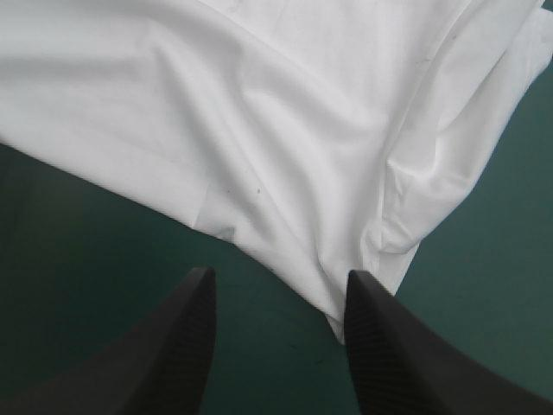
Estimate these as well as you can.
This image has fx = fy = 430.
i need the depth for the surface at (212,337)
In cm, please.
11.7 centimetres

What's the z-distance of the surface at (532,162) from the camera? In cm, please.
28.2 centimetres

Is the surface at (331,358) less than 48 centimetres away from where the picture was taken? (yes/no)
yes

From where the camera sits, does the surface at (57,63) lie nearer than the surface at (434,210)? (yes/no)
no

